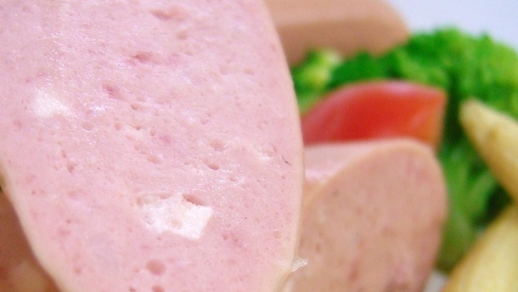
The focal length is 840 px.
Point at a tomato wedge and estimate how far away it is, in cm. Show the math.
Position in the image: (377, 113)
Edge pixels: (301, 118), (444, 108)
Apparent size = √((444 − 301)² + (118 − 108)²) = 143 px
Real size ≈ 2.0 cm
Depth = focal length × real size ÷ apparent size = 840 × 2.0 ÷ 143 = 11.7 cm
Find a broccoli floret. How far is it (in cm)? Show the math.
Position in the image: (461, 85)
Edge pixels: (429, 31), (500, 209)
Apparent size = √((500 − 429)² + (209 − 31)²) = 192 px
Real size ≈ 2.8 cm
Depth = focal length × real size ÷ apparent size = 840 × 2.8 ÷ 192 = 12.2 cm
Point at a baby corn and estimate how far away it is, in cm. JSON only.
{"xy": [495, 291], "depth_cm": 10.0}
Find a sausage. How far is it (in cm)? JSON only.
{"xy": [128, 117], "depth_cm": 7.2}
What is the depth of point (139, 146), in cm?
7.1
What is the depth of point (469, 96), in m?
0.124
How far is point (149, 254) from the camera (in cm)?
6.7
